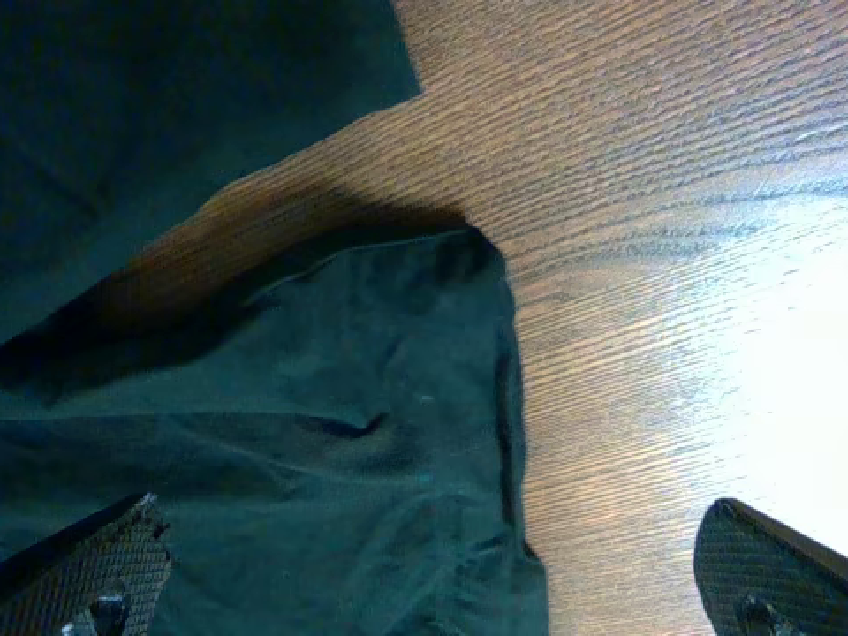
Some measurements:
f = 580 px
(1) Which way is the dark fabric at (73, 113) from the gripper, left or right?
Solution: left
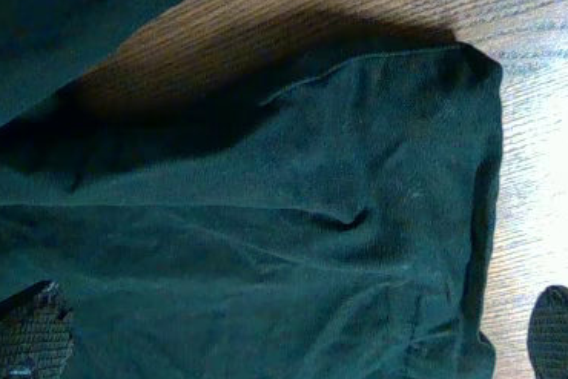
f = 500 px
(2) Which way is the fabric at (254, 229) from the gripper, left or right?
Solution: left
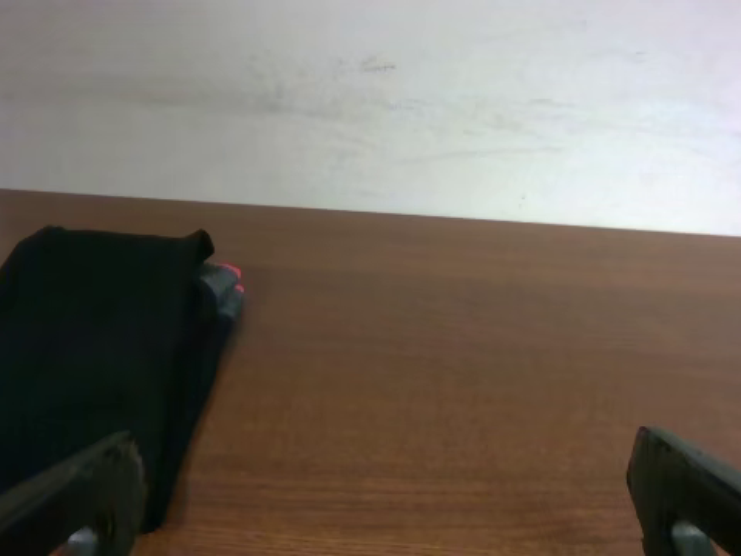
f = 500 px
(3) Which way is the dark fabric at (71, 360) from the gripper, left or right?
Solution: left
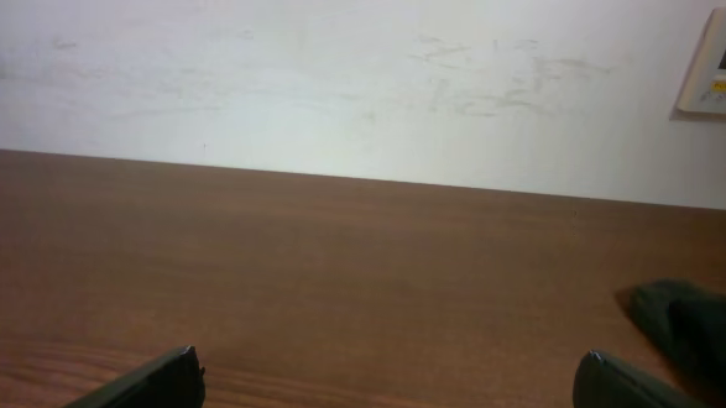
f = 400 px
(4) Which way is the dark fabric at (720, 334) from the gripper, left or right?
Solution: right
